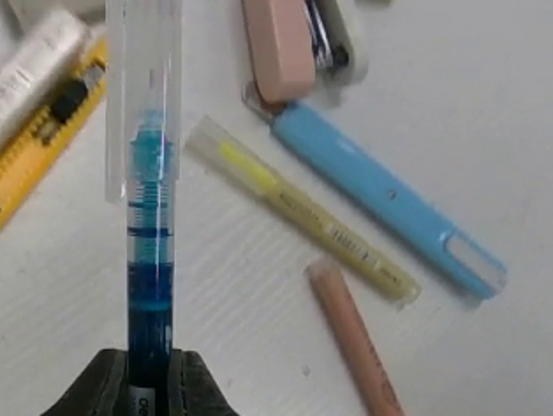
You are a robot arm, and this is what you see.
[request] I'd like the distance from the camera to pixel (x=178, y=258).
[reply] about 26.9 cm
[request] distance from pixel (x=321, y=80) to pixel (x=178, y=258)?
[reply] about 10.1 cm
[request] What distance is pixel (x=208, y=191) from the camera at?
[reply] about 27.9 cm
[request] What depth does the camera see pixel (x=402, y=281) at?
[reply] about 30.1 cm
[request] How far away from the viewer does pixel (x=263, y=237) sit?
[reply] about 28.6 cm
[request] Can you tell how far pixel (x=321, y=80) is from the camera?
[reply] about 31.0 cm
